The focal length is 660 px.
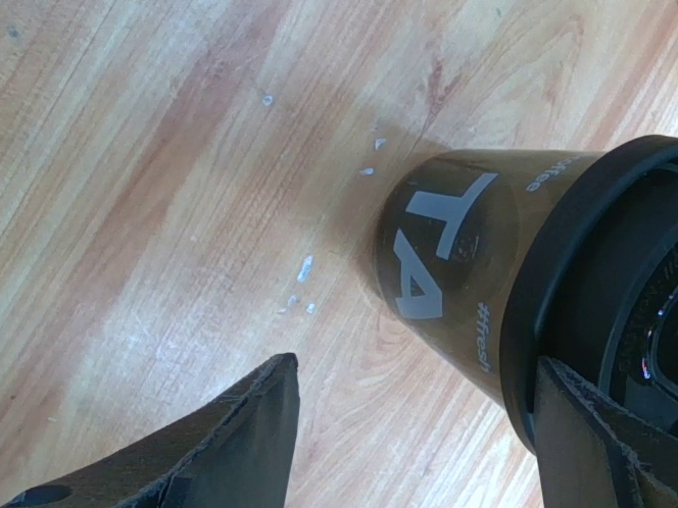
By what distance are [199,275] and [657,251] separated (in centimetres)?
12.9

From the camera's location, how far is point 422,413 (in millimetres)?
257

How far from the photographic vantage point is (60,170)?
0.597ft

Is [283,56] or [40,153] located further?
[283,56]

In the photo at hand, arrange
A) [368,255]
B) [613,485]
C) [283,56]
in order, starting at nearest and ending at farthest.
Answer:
[613,485]
[283,56]
[368,255]

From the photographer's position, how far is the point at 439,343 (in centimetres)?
19.3

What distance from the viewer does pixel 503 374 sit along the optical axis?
155mm

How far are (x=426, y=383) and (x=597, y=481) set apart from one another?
167mm

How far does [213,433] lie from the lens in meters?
0.098

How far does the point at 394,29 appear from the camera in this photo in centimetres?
21.5

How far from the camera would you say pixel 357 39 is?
21.0 cm

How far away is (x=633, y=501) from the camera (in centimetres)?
7.5

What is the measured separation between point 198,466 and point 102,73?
128 mm

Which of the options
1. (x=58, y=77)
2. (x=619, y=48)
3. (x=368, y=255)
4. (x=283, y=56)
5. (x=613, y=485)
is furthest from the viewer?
(x=619, y=48)

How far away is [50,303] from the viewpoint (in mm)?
188

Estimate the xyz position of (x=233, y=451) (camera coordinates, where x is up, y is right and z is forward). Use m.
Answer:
(-0.029, -0.015, 0.097)

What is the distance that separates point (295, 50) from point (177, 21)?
0.034 metres

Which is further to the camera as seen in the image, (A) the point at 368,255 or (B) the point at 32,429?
(A) the point at 368,255

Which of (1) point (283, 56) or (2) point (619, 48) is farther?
(2) point (619, 48)

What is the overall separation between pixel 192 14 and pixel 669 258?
0.138m

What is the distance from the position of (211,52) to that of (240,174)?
0.114 ft

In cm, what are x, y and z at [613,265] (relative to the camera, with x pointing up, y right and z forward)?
(-0.2, 6.1, 14.0)

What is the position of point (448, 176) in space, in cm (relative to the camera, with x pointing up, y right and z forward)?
(2.4, 3.4, 20.5)
